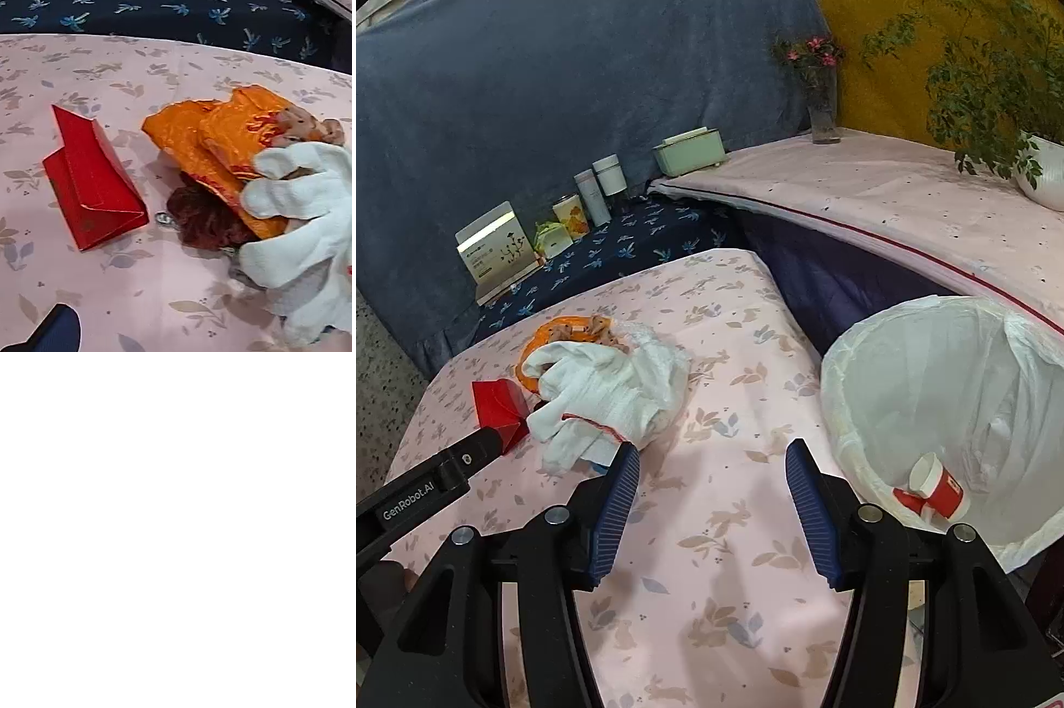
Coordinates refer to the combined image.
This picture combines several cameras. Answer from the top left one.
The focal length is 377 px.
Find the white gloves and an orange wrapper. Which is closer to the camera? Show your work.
White gloves: pixel (319, 219), depth ≈ 19.5 cm
Orange wrapper: pixel (222, 140), depth ≈ 22.0 cm
Comparison: 19.5 < 22.0
Closer to the camera: white gloves
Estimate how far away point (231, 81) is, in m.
0.398
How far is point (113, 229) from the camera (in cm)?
23.1
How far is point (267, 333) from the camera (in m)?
0.216
